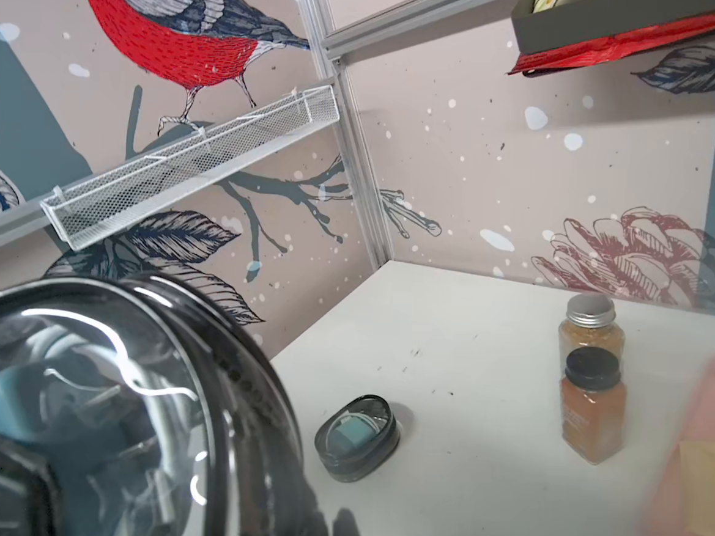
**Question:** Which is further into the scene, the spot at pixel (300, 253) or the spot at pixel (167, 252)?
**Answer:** The spot at pixel (300, 253).

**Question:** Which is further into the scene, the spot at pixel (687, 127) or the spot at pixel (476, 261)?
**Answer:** The spot at pixel (476, 261).

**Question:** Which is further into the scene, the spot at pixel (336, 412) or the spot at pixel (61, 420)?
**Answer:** The spot at pixel (336, 412).

